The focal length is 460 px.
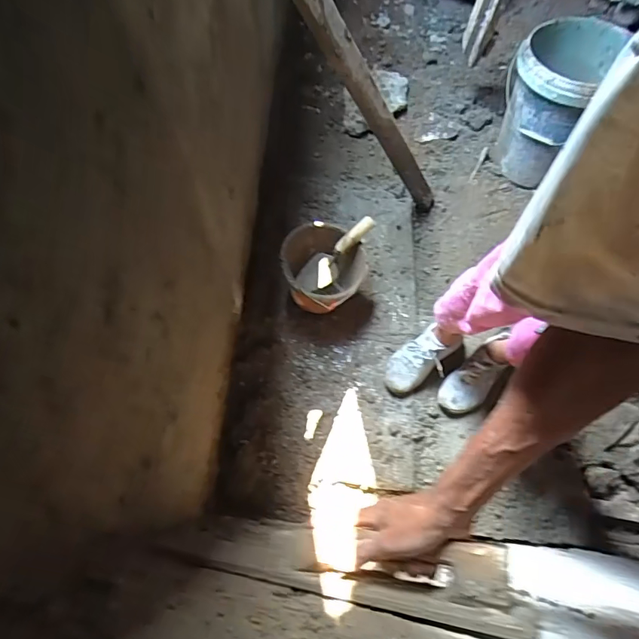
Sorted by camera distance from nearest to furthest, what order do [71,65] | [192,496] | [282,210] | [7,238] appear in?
[7,238] → [71,65] → [192,496] → [282,210]

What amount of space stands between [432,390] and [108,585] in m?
1.004

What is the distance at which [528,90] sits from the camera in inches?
51.02

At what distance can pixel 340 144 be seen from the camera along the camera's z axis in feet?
5.599

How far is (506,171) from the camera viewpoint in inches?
60.59

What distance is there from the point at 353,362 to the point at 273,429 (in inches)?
11.58

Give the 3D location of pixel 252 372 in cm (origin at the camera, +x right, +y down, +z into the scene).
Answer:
(-19.0, 15.0, 129.9)

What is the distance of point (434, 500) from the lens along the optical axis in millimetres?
431

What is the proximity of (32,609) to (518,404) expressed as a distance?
15.87 inches

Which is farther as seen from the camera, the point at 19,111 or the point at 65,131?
the point at 65,131

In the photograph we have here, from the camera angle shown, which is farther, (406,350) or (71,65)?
(406,350)

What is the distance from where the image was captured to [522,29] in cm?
205.2

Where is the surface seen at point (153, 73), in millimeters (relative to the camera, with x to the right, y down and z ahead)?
(-192, -284, 531)

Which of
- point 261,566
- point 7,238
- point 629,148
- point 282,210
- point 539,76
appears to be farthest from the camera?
point 282,210

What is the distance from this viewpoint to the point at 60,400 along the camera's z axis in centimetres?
39.5

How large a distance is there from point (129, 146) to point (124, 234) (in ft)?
0.310

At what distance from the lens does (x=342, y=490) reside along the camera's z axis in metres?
1.185

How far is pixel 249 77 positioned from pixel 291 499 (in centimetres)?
109.5

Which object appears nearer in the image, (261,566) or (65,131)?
(65,131)

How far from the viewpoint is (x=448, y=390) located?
124.3 cm

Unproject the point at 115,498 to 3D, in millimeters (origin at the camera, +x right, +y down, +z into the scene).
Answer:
(-239, 210, 540)

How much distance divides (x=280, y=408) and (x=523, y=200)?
3.403 feet

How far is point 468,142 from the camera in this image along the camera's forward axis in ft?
5.461
